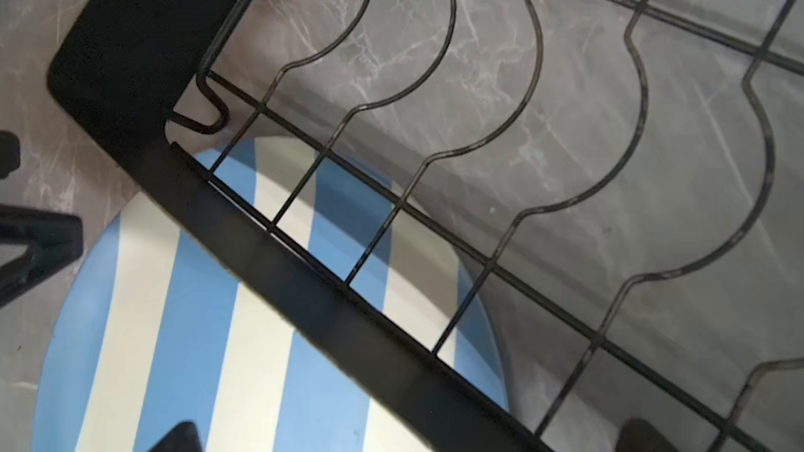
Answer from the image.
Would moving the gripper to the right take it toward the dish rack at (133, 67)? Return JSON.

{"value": false}

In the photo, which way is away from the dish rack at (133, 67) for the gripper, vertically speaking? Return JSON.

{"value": "down"}

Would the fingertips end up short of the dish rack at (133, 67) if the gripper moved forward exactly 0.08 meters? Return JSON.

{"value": true}

